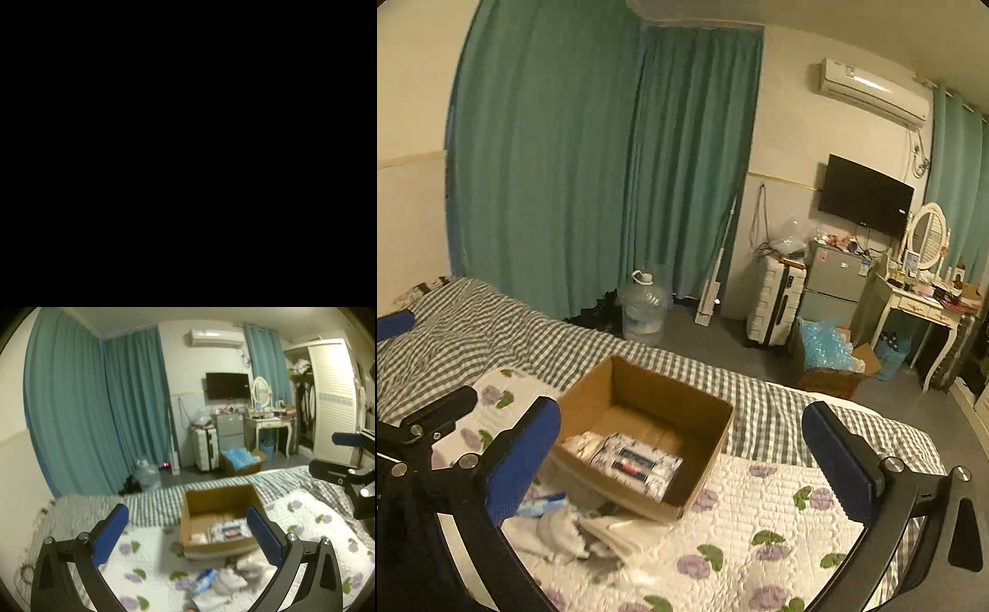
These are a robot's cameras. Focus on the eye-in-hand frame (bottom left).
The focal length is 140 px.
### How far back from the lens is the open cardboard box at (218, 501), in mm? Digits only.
451

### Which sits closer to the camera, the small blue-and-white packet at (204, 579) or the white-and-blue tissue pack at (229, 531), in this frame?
small blue-and-white packet

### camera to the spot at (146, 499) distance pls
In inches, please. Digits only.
23.3

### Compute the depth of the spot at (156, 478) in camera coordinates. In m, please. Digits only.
1.709

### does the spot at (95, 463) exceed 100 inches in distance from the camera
No

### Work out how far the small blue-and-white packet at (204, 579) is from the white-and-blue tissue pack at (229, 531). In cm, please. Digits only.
14.4

